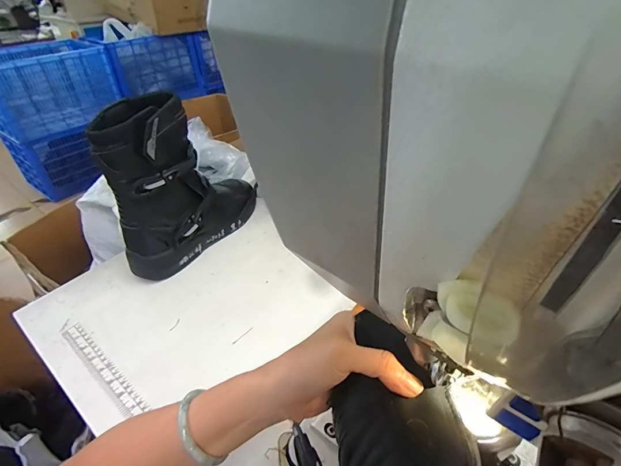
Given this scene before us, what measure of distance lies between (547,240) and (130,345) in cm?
54.7

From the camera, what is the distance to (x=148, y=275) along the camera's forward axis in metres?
0.58

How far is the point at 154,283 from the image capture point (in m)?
0.58

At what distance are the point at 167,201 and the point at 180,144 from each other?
0.299 feet

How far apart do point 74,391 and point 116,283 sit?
0.19m

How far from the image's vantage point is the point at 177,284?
58.2 centimetres

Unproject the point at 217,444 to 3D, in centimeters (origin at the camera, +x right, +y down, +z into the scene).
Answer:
(-7.6, 17.1, 27.2)

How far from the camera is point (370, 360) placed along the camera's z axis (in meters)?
0.23

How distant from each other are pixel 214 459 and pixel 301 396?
10.7 centimetres

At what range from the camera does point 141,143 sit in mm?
465

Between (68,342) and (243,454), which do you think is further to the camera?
(68,342)

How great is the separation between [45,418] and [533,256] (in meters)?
1.17

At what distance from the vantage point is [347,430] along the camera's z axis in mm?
235

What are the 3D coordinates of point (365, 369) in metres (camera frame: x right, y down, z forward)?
(0.037, 0.092, 0.225)

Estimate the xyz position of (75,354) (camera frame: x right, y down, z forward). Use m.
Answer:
(-0.331, 0.171, 0.473)

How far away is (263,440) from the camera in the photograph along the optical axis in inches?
15.05

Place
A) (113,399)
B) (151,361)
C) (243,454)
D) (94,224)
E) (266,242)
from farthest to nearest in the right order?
(94,224), (266,242), (151,361), (113,399), (243,454)

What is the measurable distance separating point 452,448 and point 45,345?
21.59 inches

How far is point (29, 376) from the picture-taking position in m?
1.02

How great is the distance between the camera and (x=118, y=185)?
485 millimetres

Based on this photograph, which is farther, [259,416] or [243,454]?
[243,454]

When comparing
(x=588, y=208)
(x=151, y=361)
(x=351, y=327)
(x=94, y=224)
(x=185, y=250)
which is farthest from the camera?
(x=94, y=224)

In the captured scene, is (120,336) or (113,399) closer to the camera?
(113,399)
